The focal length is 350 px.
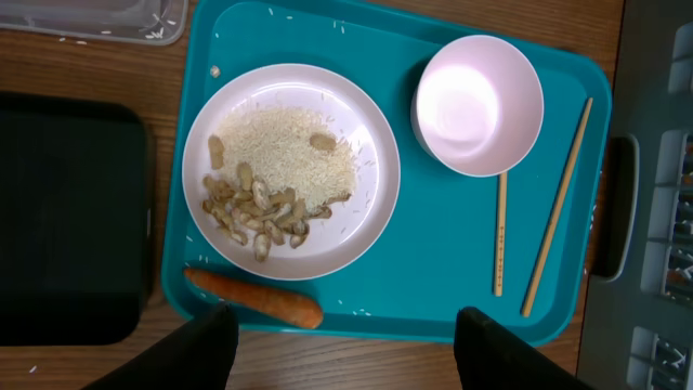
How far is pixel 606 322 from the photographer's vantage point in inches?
14.58

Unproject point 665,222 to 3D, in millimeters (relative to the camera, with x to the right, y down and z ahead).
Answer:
(296, 25, 325)

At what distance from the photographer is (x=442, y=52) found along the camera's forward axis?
29.0 cm

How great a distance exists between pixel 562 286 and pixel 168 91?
437mm

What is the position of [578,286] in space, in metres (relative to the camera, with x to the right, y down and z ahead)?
(0.245, 0.096, 0.370)

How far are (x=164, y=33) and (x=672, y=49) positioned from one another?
1.506ft

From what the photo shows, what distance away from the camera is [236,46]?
304 mm

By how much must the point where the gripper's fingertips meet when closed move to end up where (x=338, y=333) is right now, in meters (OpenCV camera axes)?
(-0.008, 0.093, 0.231)

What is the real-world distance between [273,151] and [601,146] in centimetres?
33.3

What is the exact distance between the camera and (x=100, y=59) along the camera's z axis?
29.0 centimetres

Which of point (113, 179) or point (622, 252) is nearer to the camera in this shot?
point (113, 179)

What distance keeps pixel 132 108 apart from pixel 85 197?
0.278 feet

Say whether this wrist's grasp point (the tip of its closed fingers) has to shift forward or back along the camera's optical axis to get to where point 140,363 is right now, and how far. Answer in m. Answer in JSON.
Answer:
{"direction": "back", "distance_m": 0.034}

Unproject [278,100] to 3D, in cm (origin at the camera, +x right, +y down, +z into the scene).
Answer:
(-6.0, -8.4, 30.8)

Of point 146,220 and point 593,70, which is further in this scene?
point 593,70

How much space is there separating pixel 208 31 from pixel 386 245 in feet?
0.812

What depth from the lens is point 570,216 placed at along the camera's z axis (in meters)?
0.377

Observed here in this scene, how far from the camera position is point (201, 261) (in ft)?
1.030

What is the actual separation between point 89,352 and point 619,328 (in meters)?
0.509

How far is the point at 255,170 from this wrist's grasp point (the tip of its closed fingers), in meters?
0.229

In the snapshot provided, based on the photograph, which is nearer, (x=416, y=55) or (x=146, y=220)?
(x=146, y=220)

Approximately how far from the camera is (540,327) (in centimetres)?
37.7

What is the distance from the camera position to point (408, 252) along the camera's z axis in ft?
1.142

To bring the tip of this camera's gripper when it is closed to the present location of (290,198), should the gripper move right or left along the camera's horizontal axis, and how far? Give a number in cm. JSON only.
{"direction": "left", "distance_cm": 4.8}

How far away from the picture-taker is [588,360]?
1.267 feet
